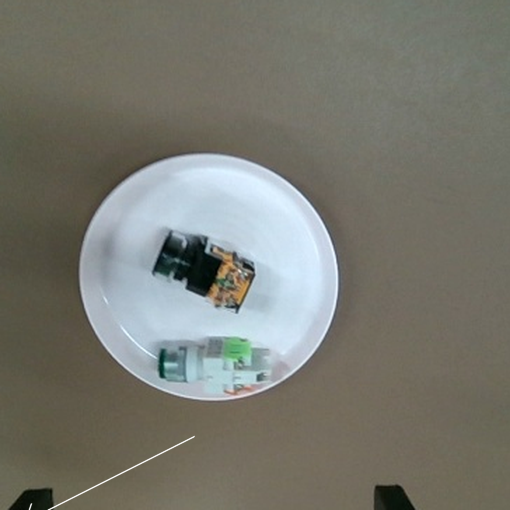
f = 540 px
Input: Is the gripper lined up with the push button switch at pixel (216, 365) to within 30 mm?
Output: yes
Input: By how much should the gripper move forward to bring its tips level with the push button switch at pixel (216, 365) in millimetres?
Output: about 229 mm
